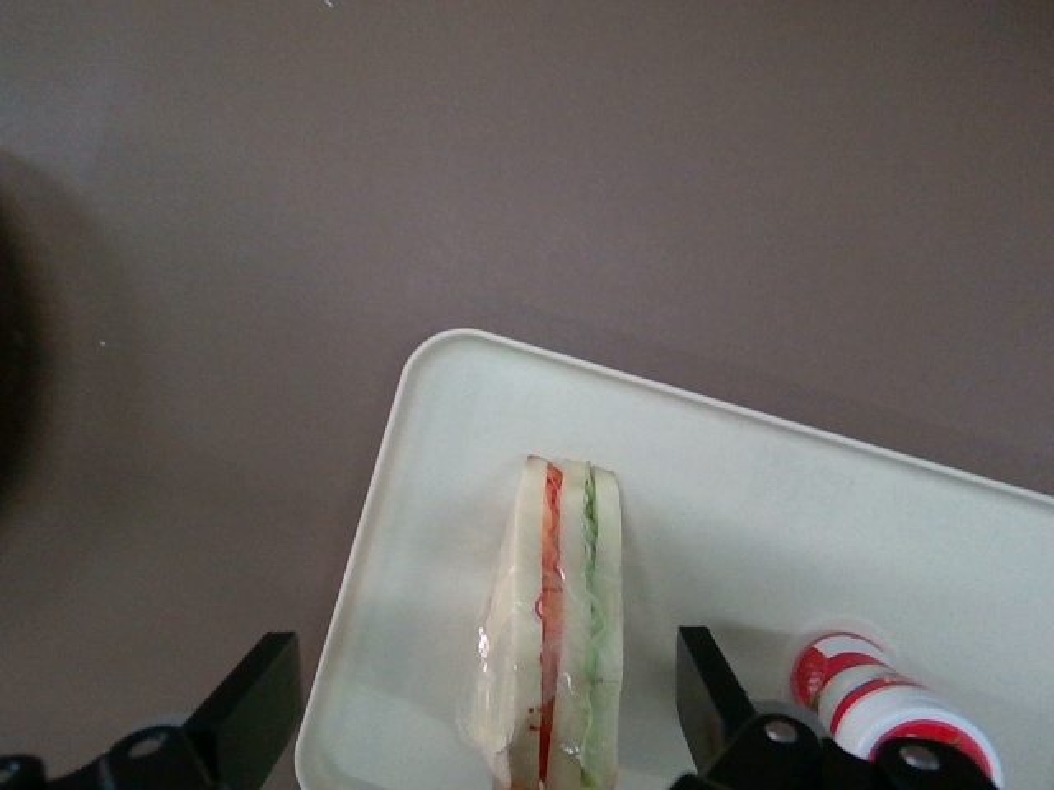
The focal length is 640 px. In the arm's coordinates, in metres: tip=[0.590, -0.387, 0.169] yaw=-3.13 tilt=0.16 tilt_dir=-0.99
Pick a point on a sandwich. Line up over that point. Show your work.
Sandwich: pixel (562, 634)
Where the gripper would land: (526, 514)
Gap right in the picture ≈ 0.017 m
Gap up in the picture ≈ -0.041 m
Picture right, in the arm's axes = (cos(yaw), sin(yaw)) = (cos(-3.13), sin(-3.13)) = (-1.000, -0.012)
Picture up, in the arm's axes = (-sin(yaw), cos(yaw)) = (0.012, -1.000)
Move = gap right * picture right + gap up * picture up = 0.017 * (-1.000, -0.012) + (-0.041) * (0.012, -1.000) = (-0.017, 0.041) m
Target = tip + move = (0.590, -0.387) + (-0.017, 0.041) = (0.573, -0.346) m
Distance to move = sqrt((-0.017)^2 + 0.041^2) = 0.044 m
Lined up before moving (within 0.02 m)? 0.044 >= 0.02, so no
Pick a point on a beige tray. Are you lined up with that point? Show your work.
Beige tray: pixel (725, 494)
Where the gripper would land: (526, 514)
Gap right in the picture ≈ 0.093 m
Gap up in the picture ≈ 0.003 m
Picture right, in the arm's axes = (cos(yaw), sin(yaw)) = (cos(-3.13), sin(-3.13)) = (-1.000, -0.012)
Picture up, in the arm's axes = (-sin(yaw), cos(yaw)) = (0.012, -1.000)
Move = gap right * picture right + gap up * picture up = 0.093 * (-1.000, -0.012) + 0.003 * (0.012, -1.000) = (-0.093, -0.004) m
Target = tip + move = (0.590, -0.387) + (-0.093, -0.004) = (0.497, -0.391) m
Distance to move = sqrt((-0.093)^2 + (-0.004)^2) = 0.093 m
Lined up (within 0.02 m)? 0.093 >= 0.02, so no
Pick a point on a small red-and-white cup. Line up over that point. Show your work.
Small red-and-white cup: pixel (888, 708)
Where the gripper would land: (526, 514)
Gap right in the picture ≈ 0.135 m
Gap up in the picture ≈ -0.063 m
Picture right, in the arm's axes = (cos(yaw), sin(yaw)) = (cos(-3.13), sin(-3.13)) = (-1.000, -0.012)
Picture up, in the arm's axes = (-sin(yaw), cos(yaw)) = (0.012, -1.000)
Move = gap right * picture right + gap up * picture up = 0.135 * (-1.000, -0.012) + (-0.063) * (0.012, -1.000) = (-0.136, 0.061) m
Target = tip + move = (0.590, -0.387) + (-0.136, 0.061) = (0.454, -0.326) m
Distance to move = sqrt((-0.136)^2 + 0.061^2) = 0.149 m
Lined up before moving (within 0.02 m)? 0.149 >= 0.02, so no
